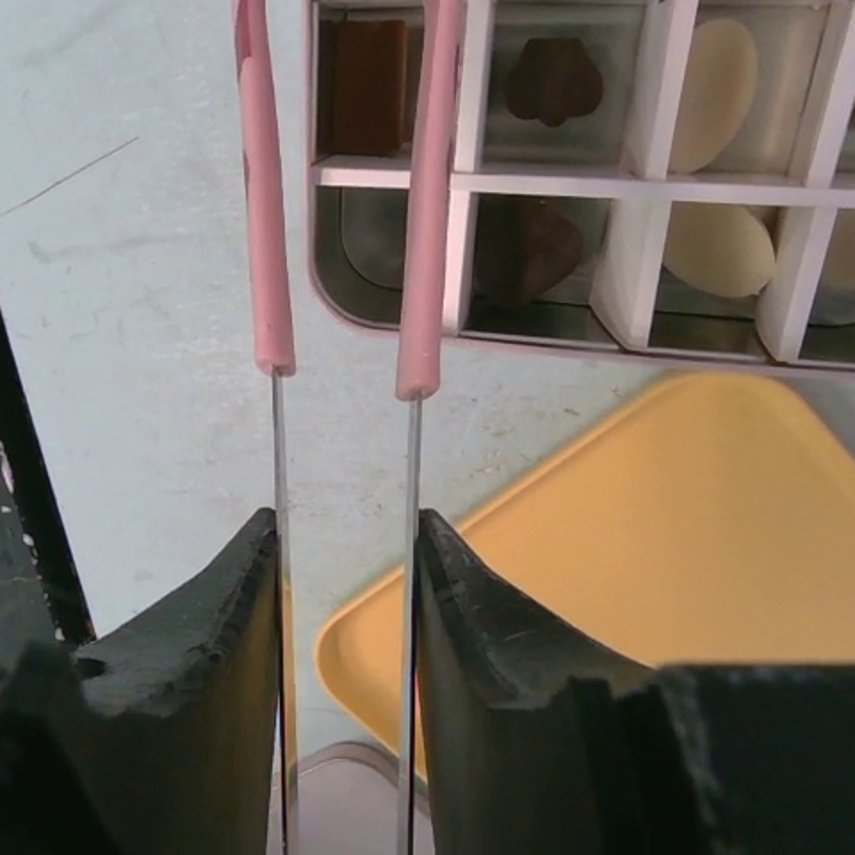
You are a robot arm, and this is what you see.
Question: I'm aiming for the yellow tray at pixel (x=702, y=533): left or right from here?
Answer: right

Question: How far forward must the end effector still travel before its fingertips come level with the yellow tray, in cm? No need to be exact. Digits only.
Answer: 7

